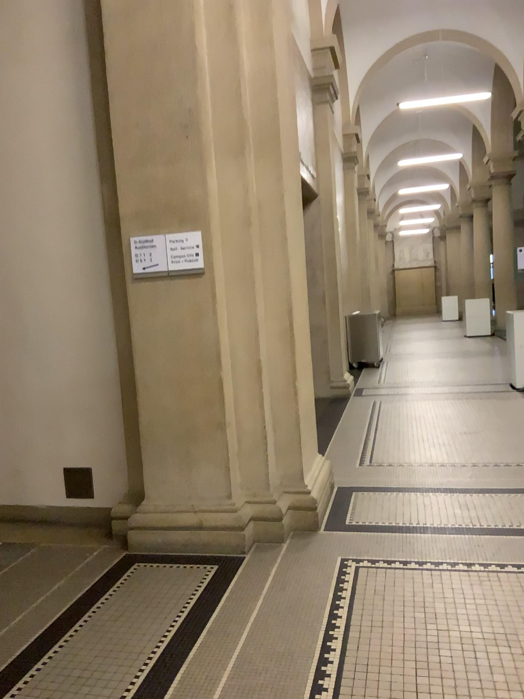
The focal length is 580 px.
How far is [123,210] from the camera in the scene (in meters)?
3.34

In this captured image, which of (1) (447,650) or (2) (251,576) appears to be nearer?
(1) (447,650)

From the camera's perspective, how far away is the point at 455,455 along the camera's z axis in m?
4.66

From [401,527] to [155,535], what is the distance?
1.43 m

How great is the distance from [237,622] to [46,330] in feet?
7.43

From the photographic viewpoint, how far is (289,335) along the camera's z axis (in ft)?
11.8

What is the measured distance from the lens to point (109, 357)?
3.79 m

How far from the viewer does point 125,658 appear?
2354mm

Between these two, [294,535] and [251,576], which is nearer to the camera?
[251,576]

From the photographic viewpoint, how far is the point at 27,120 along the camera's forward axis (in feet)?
12.2

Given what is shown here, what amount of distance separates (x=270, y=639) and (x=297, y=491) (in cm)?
128

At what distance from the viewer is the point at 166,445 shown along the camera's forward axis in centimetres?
341

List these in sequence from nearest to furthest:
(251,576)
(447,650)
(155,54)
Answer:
(447,650)
(251,576)
(155,54)

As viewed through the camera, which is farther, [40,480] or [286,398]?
[40,480]

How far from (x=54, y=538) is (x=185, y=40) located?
3.07 meters

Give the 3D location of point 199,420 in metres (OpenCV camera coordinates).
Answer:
(-0.37, 0.42, 3.38)

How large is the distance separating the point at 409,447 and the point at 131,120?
337 cm

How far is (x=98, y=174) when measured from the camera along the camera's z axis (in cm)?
367

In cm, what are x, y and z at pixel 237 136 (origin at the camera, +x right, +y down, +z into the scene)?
(-15, -120, 333)

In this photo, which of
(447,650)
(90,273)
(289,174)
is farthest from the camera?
(90,273)

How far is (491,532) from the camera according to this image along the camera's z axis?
10.8 feet

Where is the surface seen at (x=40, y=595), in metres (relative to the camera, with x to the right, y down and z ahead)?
(-1.11, 1.24, 2.92)

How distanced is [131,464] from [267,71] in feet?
8.37
